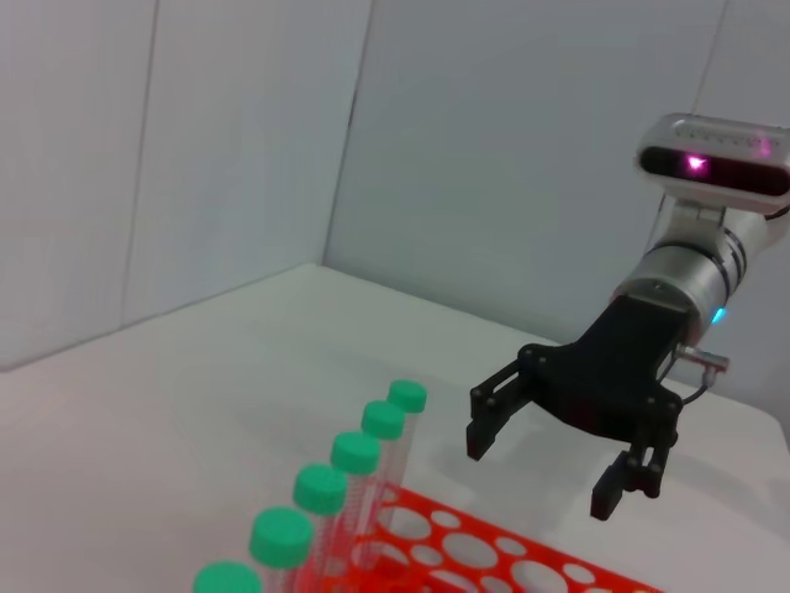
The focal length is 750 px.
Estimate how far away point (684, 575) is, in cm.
50.8
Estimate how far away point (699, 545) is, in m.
0.55
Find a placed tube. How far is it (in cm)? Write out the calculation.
Location: (280, 538)
Edge pixels: (250, 543), (307, 557)
Size in pixels = √((307 − 250)² + (557 − 543)²) = 59 px
True size ≈ 2.1 cm
Depth = focal length × true size / size in pixels = 750 × 2.1 / 59 = 26.7 cm
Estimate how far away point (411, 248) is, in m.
0.96
